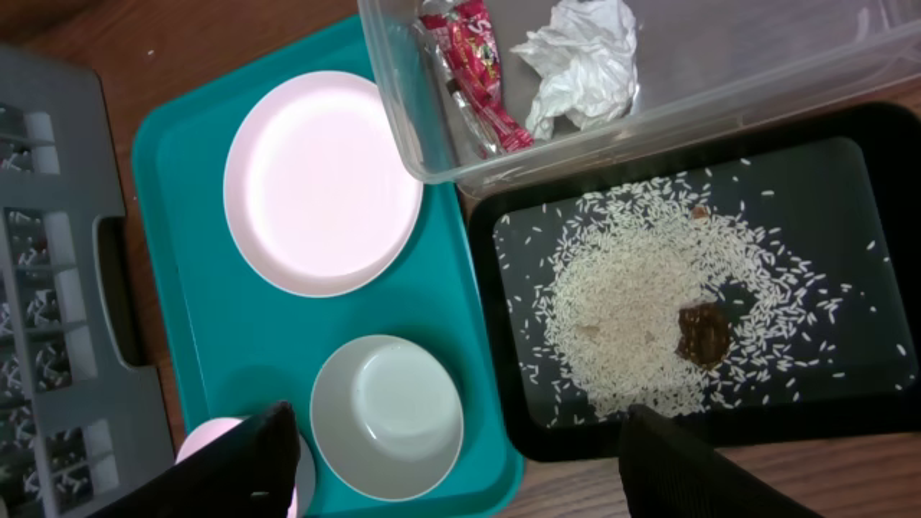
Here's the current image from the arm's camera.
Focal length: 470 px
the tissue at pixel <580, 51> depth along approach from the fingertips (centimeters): 25.4
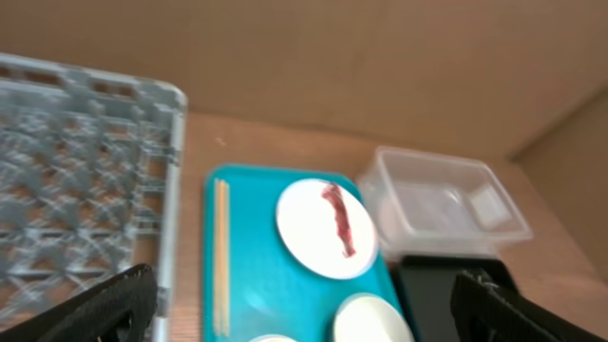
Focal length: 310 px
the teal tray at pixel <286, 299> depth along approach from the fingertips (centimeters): 25.4
